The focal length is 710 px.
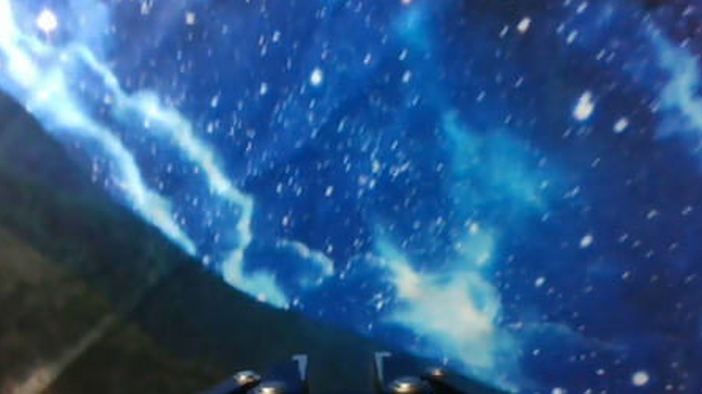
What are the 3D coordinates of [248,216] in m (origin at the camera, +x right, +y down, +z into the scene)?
(-0.049, 0.009, 0.342)

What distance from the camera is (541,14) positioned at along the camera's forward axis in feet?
0.99

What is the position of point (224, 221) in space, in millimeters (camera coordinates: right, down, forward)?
(-61, 12, 343)

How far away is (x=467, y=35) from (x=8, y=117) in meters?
0.21

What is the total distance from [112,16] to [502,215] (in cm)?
19.8

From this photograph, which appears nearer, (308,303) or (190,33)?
(190,33)

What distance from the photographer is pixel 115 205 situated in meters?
0.34

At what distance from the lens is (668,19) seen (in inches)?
11.91

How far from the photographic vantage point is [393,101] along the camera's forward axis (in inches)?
12.55

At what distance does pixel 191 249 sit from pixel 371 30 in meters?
0.14

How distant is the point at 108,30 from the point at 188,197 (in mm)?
84

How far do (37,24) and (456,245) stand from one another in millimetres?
215

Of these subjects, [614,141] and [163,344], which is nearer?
[614,141]

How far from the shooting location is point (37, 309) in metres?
0.36

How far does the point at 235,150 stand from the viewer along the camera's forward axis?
1.080 feet

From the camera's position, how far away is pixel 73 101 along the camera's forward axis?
322 millimetres

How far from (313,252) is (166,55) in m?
0.12

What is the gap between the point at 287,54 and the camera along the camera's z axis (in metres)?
0.31

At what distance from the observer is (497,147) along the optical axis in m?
0.33

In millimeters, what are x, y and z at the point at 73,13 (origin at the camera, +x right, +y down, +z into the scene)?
(-120, -80, 308)

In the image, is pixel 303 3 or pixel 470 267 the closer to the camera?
pixel 303 3
